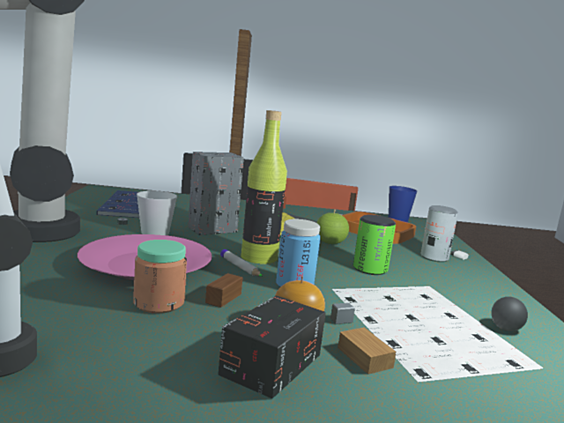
Depth to the spot at <422, 304>, please. Measure in inches. Leave out the unit. 34.2
i need the depth for the can at pixel <374, 244>
Measure in inches. Leave out the unit. 38.4
Please report the distance between the lens and the ball at pixel <509, 314>. Measure in inches. Leave out the unit. 30.2
Identify whichever of the spot at <499, 367> and the spot at <271, 214> lies farther from the camera. spot at <271, 214>
Estimate the distance between the camera and the jar at pixel <159, 276>. Measure in inches. Leave out the unit. 28.4
